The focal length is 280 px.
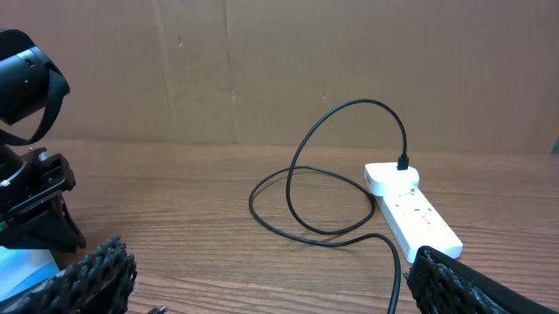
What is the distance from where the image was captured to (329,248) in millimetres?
346

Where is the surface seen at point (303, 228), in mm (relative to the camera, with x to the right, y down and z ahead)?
(36, 97, 381)

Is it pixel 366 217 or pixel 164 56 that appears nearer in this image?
pixel 366 217

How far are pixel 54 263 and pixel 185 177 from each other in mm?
227

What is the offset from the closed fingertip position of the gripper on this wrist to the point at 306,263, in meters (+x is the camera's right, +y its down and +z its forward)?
(0.034, 0.090, 0.231)

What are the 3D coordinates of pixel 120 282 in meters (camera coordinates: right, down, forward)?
(-0.047, 0.038, 0.085)

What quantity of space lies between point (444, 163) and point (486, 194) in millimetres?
109

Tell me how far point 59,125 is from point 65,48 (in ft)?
0.646

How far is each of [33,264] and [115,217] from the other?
0.107 m

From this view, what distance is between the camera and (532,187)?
0.450m

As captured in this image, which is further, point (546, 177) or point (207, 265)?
point (546, 177)

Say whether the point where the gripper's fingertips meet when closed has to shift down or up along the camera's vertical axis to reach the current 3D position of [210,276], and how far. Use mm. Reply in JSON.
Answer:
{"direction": "down", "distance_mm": 99}

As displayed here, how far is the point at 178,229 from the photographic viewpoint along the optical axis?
0.384m

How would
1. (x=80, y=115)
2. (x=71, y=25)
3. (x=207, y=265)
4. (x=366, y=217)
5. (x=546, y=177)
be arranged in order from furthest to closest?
1. (x=80, y=115)
2. (x=71, y=25)
3. (x=546, y=177)
4. (x=366, y=217)
5. (x=207, y=265)

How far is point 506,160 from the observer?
1.754 ft

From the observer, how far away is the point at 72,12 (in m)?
0.567

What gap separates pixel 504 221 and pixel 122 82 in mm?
734

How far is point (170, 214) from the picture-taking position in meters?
0.417

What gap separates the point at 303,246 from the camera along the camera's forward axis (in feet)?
1.150

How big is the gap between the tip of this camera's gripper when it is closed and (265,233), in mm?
287

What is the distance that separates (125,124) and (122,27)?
0.214m

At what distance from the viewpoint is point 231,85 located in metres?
0.589

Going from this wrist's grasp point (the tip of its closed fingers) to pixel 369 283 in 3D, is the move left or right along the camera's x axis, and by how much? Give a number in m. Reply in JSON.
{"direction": "right", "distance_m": 0.098}

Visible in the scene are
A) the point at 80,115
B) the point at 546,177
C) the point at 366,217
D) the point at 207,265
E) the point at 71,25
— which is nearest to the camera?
the point at 207,265

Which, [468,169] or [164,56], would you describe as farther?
[164,56]

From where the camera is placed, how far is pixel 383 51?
0.521 metres

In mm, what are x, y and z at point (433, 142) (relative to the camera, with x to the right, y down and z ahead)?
(324, -27, 584)
